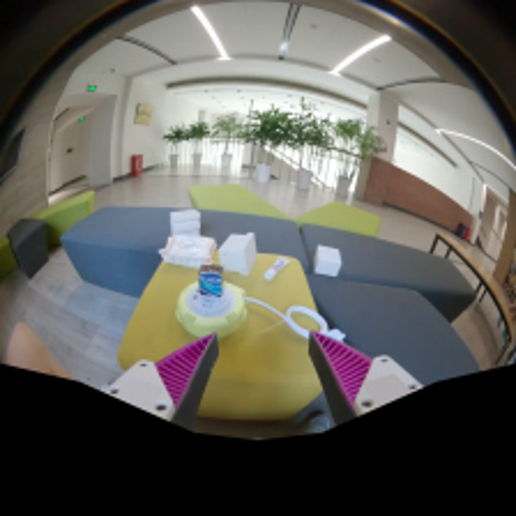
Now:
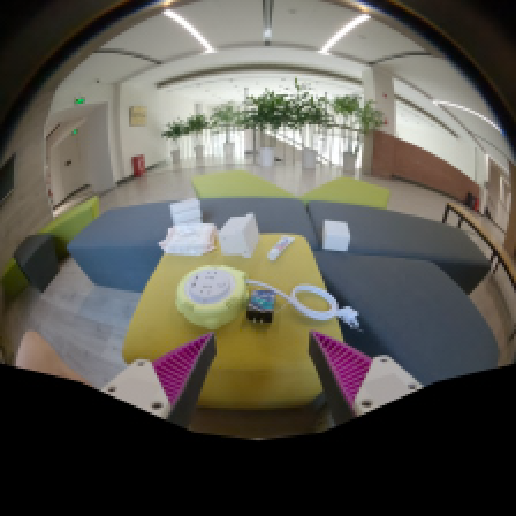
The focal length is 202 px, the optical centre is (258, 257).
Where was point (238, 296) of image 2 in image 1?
[237, 312]
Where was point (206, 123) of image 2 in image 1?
[207, 131]
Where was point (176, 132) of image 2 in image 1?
[177, 136]
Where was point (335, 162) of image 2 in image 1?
[329, 185]
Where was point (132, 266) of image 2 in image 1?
[124, 268]
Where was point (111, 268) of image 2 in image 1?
[103, 267]
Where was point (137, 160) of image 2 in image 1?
[135, 159]
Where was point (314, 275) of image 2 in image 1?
[306, 297]
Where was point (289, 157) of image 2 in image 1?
[284, 176]
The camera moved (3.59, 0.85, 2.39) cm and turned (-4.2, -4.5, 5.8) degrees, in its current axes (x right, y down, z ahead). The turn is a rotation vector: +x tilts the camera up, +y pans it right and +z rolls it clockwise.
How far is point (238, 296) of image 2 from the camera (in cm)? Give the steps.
Same point in image 1: (237, 312)
Lens distortion: small
With the camera's turn undone = (237, 312) rotated by (4.2, 4.5, -5.8) degrees = (258, 297)
Shift in x = 258 - 238 = 20 px
Pixels from centre = 258 - 258 = 0 px
Depth = (focal length * move right - pixels from centre * move ahead) / shift = (202 * 3.59 - 0 * 2.39) / 20 = (725.18 - 0) / 20 = 725.18 / 20 = 36.3 cm
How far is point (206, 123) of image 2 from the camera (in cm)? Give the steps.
Same point in image 1: (207, 131)
Lens distortion: too large to triangulate
Depth by eye: about 471.7 cm
